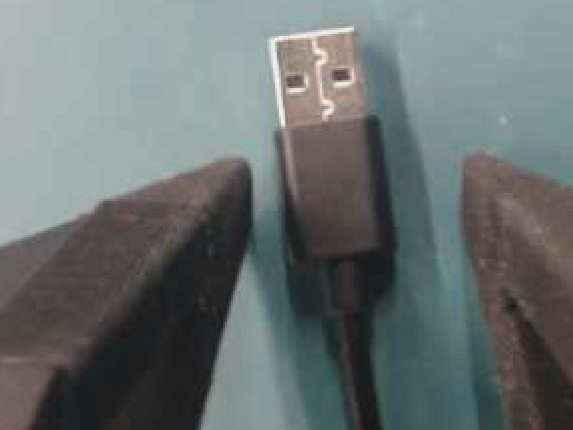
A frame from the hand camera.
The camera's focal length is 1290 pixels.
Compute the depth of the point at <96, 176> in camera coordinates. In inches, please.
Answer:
6.6 in
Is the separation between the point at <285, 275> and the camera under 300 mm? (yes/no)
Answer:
Yes
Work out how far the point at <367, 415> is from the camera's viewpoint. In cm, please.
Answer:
16.8 cm
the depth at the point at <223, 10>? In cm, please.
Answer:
16.7 cm
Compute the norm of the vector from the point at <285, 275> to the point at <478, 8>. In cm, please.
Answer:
4.4 cm
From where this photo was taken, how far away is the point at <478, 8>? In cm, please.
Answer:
16.1 cm
